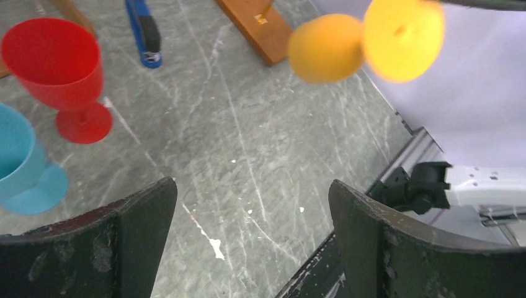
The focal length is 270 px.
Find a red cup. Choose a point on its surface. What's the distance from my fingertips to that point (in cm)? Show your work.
Where the fingertips would meet: at (251, 182), depth ≈ 14.9 cm
Red cup: at (49, 48), depth ≈ 30.1 cm
Ahead = object depth - fingertip depth = 30.1 - 14.9 = 15.2 cm
Right of the fingertips ≈ -23.5 cm
Down from the fingertips ≈ -13.4 cm
Straight-line distance = √(ahead² + right² + down²) = √(15.2² + (-23.5)² + (-13.4)²) = 31.0 cm
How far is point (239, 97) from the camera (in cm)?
54.4
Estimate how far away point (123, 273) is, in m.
0.09
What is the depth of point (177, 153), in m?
0.45
